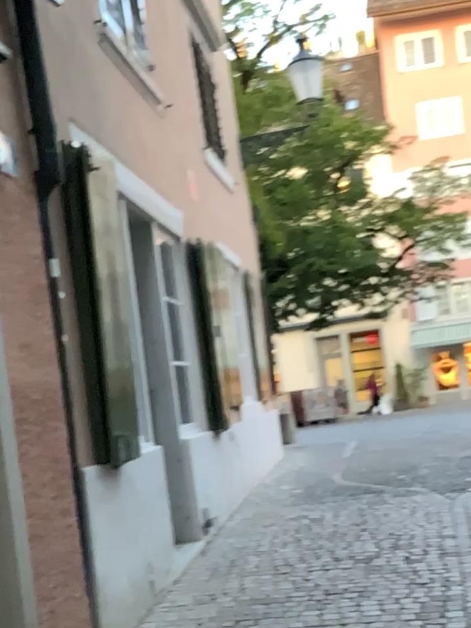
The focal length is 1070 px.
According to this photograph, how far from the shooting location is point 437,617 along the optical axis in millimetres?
4564

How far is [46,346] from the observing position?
4.45 meters

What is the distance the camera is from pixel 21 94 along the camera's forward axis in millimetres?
4600

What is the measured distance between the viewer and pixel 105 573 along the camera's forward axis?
4.84m

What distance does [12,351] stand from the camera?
4116 mm

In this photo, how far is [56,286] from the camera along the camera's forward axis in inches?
184
